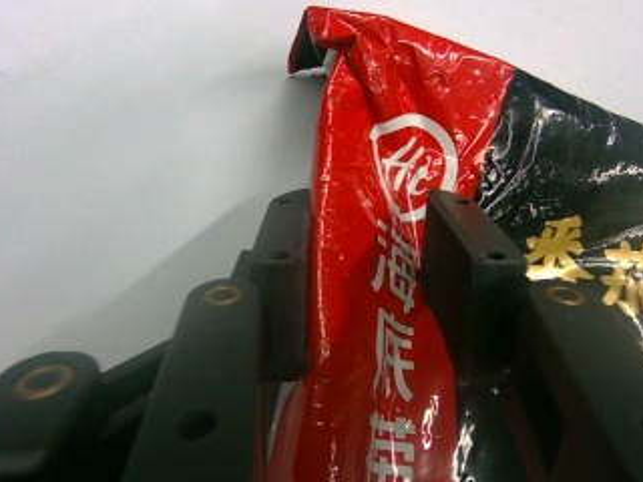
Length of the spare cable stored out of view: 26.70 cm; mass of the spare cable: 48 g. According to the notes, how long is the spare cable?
The spare cable is 26.70 cm long.
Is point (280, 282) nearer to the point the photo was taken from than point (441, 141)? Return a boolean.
true
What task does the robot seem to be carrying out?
Grasping a shiny packet
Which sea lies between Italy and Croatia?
The Adriatic Sea
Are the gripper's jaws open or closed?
Open
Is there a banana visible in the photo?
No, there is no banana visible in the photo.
